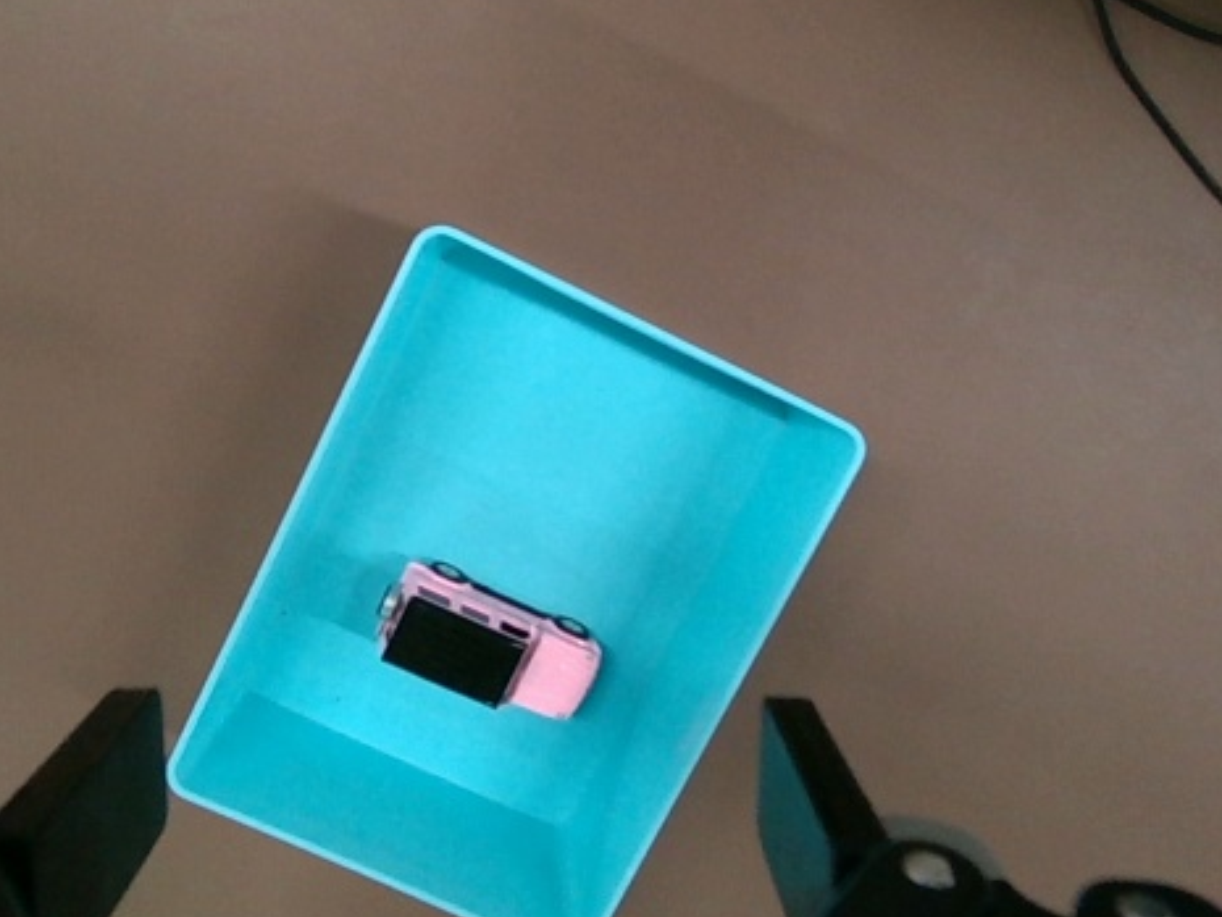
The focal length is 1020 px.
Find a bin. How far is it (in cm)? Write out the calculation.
Position in the image: (584, 479)
Edges: (384, 884), (649, 327)
Size in pixels = √((649 − 384)² + (884 − 327)²) = 617 px
True size ≈ 31.3 cm
Distance from the camera = focal length × true size / size in pixels = 1020 × 31.3 / 617 = 51.7 cm
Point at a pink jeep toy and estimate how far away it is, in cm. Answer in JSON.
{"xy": [495, 652], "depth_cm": 53.6}
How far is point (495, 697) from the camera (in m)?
0.539
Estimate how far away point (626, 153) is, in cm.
53.4
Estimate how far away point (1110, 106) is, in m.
0.535
